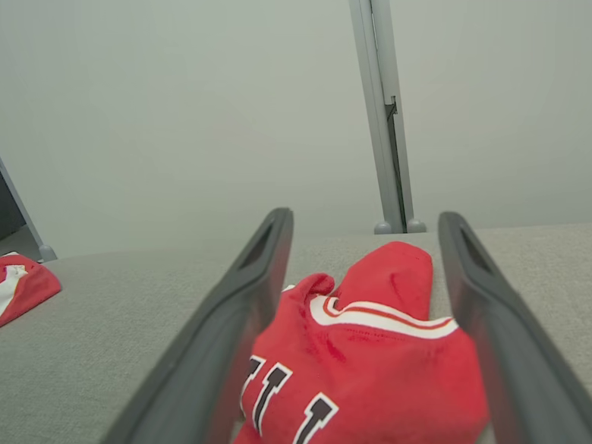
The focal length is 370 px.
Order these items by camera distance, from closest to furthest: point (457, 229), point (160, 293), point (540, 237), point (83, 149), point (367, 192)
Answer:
point (457, 229) < point (540, 237) < point (160, 293) < point (367, 192) < point (83, 149)

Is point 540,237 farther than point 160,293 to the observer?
No

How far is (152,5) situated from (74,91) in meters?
0.29

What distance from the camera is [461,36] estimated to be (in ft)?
1.83

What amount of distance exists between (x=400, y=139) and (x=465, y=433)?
571 mm

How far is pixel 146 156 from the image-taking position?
0.90m

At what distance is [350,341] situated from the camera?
205mm

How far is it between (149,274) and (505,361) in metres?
0.52

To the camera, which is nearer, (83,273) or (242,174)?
(83,273)

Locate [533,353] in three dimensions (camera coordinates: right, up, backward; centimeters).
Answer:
(4.1, -2.3, -5.9)

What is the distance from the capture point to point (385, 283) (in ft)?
1.02

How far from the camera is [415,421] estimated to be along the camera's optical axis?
0.549 ft

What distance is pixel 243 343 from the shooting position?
3.03 inches

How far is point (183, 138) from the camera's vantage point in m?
0.85

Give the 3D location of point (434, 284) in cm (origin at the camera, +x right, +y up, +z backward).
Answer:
(13.0, -6.0, -33.7)

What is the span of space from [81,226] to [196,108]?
1.684 ft

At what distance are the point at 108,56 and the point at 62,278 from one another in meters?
0.49

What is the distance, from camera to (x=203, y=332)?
7.3cm

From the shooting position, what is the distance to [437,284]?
1.109 ft

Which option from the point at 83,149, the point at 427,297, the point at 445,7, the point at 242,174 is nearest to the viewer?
the point at 427,297

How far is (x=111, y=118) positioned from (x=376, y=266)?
0.78 metres

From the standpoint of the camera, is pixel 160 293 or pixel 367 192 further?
pixel 367 192

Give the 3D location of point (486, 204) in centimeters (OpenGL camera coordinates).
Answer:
(36.8, 3.3, -66.8)
